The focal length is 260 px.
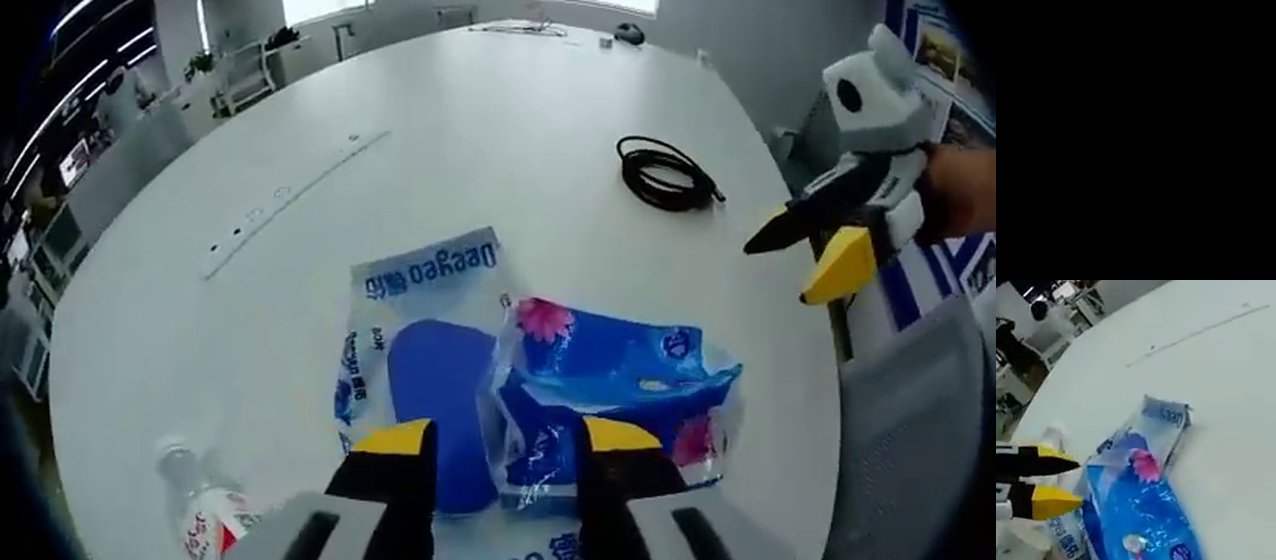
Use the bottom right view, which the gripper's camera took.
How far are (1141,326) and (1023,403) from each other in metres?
4.24

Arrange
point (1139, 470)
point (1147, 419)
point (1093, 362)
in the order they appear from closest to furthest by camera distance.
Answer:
point (1139, 470) < point (1147, 419) < point (1093, 362)

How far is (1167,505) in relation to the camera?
211 millimetres

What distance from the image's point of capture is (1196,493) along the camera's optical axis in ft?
0.72

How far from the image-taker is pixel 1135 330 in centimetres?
66.9

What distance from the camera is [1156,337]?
1.777ft

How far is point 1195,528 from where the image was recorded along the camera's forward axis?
0.643 ft

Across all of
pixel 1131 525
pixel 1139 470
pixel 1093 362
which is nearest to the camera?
pixel 1131 525

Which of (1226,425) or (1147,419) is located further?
(1147,419)

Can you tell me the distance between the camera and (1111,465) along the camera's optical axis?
0.26 m

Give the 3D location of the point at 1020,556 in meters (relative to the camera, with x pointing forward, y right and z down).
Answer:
(0.247, -0.136, 0.145)

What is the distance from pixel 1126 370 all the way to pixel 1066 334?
8.277 feet

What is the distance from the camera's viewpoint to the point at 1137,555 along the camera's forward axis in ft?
0.61

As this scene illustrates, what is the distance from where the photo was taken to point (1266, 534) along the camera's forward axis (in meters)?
0.16

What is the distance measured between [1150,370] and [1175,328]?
142mm

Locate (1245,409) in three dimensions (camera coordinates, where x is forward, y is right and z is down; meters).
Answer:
(0.252, 0.110, -0.013)

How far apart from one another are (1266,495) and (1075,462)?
0.19 m

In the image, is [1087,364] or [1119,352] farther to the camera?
[1087,364]

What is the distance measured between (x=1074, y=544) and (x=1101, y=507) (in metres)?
0.07

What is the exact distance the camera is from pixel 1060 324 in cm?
274.1

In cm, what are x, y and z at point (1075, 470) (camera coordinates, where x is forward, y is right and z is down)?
(36.7, -8.8, 7.0)

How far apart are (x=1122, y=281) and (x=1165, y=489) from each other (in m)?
1.10
